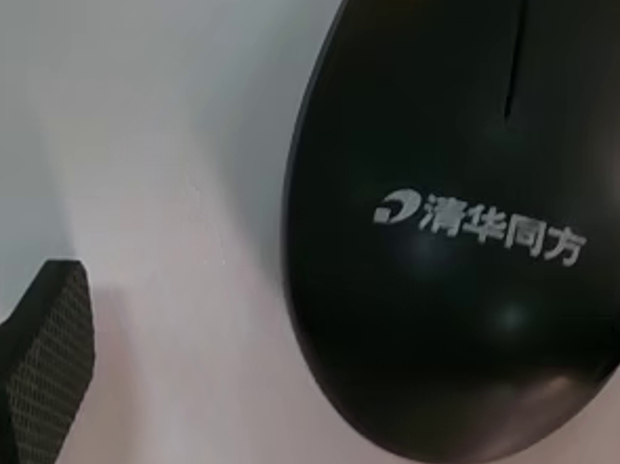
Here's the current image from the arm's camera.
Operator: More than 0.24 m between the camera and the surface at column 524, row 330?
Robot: nope
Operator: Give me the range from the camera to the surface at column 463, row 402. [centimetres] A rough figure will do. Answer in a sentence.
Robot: Relative to the camera, the surface at column 463, row 402 sits at a depth of 13 cm.
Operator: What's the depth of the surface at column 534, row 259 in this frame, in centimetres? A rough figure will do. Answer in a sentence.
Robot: The estimated depth of the surface at column 534, row 259 from the camera is 13 cm.
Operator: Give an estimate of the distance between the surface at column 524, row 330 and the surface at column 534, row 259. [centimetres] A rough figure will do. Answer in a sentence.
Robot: As the crow flies, the surface at column 524, row 330 to the surface at column 534, row 259 is 1 cm.
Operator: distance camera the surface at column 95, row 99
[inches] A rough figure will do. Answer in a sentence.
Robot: The surface at column 95, row 99 sits 7 in from the camera.
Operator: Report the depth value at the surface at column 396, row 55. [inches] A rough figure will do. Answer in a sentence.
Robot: The surface at column 396, row 55 is at a depth of 6 in.
